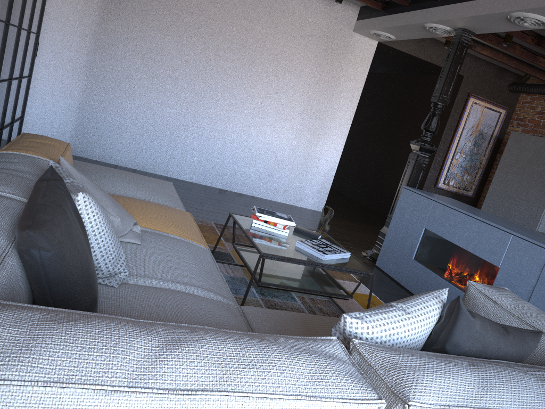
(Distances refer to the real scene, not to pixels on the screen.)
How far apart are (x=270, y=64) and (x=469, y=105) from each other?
311 centimetres

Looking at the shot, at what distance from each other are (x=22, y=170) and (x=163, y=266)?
676mm

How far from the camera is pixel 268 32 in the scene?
5.80 m

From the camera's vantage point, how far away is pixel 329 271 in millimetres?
4009

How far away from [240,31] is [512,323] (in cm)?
475

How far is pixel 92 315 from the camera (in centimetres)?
97

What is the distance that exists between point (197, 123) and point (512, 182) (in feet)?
13.6

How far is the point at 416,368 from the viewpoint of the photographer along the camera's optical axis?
3.71ft

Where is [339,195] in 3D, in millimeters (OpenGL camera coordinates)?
(1283, 226, -8992)

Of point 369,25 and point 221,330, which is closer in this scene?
point 221,330

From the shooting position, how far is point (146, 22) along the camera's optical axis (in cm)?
536

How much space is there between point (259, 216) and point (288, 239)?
9.3 inches

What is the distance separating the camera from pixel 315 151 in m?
6.44

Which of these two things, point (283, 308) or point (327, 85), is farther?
point (327, 85)

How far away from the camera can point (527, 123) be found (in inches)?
276

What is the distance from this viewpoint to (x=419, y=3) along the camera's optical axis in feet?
15.9

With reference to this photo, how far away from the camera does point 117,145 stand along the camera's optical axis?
5.63 metres

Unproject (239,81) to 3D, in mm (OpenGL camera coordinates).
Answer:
(-407, 1562, -5864)

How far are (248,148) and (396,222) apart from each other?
2.40 m

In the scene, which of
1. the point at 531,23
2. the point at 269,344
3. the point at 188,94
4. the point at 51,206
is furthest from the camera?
the point at 188,94

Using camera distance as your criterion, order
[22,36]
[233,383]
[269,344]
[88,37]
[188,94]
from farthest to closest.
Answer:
1. [188,94]
2. [88,37]
3. [22,36]
4. [269,344]
5. [233,383]

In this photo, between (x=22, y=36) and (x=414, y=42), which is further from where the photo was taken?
(x=414, y=42)

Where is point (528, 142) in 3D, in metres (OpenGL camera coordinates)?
(3.29, 0.84, -6.07)
